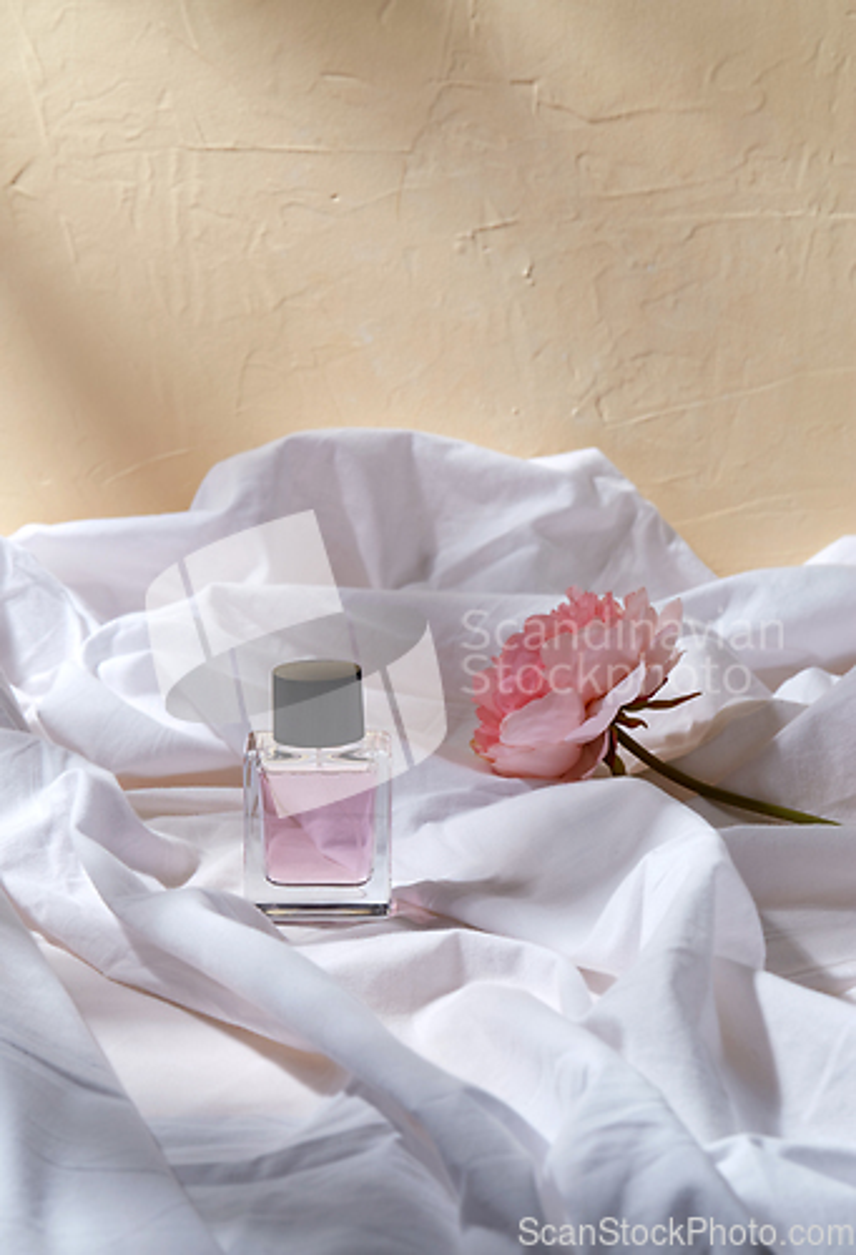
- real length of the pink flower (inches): 3.8
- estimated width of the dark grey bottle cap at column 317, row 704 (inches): 1.2
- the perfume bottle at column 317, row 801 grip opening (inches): 2.1
